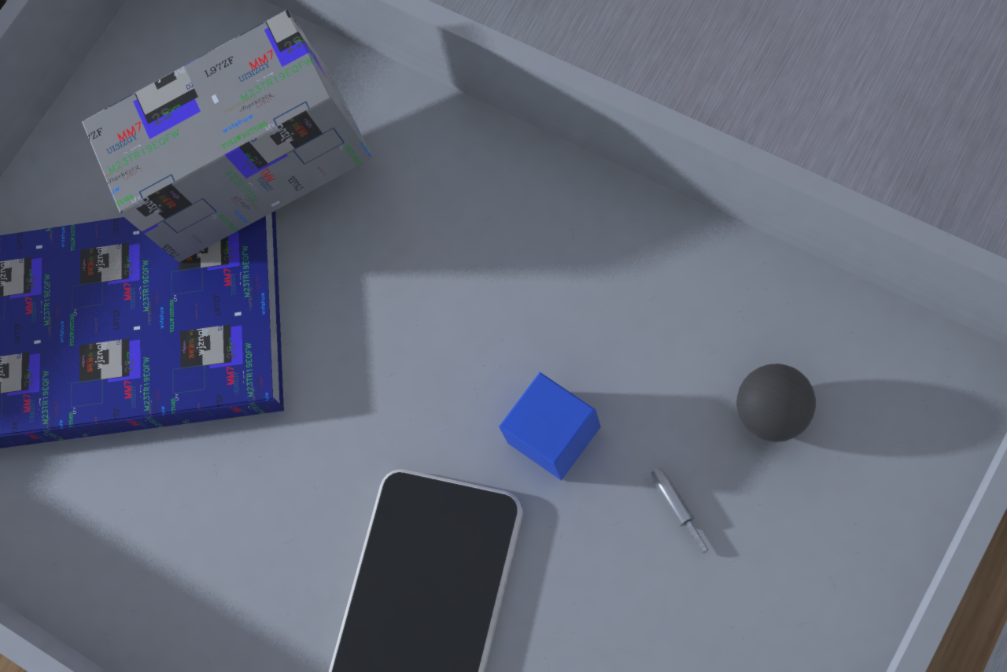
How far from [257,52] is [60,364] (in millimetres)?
206

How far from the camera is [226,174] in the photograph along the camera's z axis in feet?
2.469

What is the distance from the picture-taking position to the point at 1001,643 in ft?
4.771

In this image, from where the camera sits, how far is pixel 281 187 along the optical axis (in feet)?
2.587

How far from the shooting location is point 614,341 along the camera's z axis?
782 millimetres

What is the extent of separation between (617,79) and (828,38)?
0.252m

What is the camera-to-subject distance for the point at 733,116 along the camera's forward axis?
168.6cm

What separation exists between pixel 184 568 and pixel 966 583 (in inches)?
15.68

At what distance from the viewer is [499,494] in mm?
754

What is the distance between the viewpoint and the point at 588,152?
0.821m

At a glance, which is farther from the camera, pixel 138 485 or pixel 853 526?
pixel 138 485

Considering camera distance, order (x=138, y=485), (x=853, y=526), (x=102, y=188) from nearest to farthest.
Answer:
(x=853, y=526) → (x=138, y=485) → (x=102, y=188)

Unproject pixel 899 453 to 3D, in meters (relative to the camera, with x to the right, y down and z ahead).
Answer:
(0.202, 0.060, 0.740)

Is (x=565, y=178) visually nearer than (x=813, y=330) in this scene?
No

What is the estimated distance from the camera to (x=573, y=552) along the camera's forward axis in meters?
0.747

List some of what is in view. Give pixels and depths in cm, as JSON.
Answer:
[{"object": "ball", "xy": [776, 402], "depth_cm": 71.8}, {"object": "box", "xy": [226, 138], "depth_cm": 73.9}]

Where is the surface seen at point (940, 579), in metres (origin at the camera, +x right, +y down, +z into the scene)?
(0.196, 0.109, 0.651)

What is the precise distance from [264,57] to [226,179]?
2.59 inches
